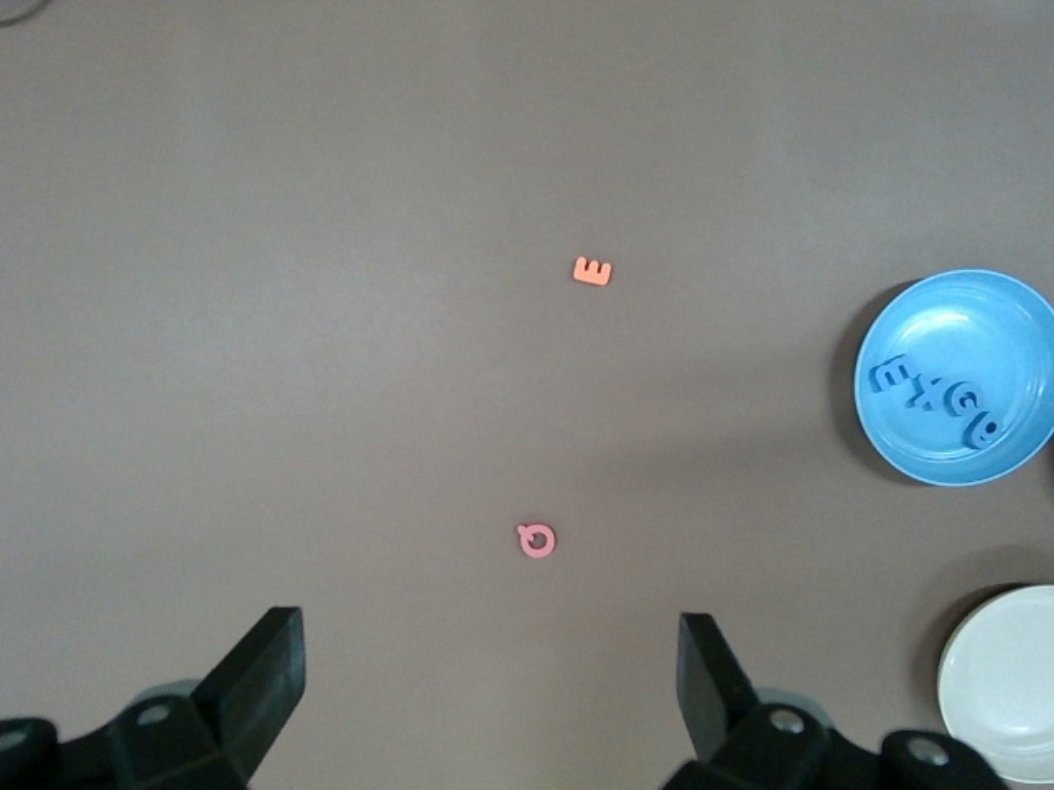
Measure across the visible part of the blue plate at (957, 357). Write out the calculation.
True size ~ 19.6 cm
Edges: (954, 272), (954, 484)
Size in the image = 484 - 272 = 212 px
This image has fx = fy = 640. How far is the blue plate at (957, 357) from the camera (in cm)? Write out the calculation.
Distance = focal length * true size / size in the image = 640 * 19.6 / 212 = 59.2 cm
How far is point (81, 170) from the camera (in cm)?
58.3
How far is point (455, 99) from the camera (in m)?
0.577
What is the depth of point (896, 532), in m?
0.618
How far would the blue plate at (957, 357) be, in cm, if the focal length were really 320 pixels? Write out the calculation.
Distance = focal length * true size / size in the image = 320 * 19.6 / 212 = 29.6 cm
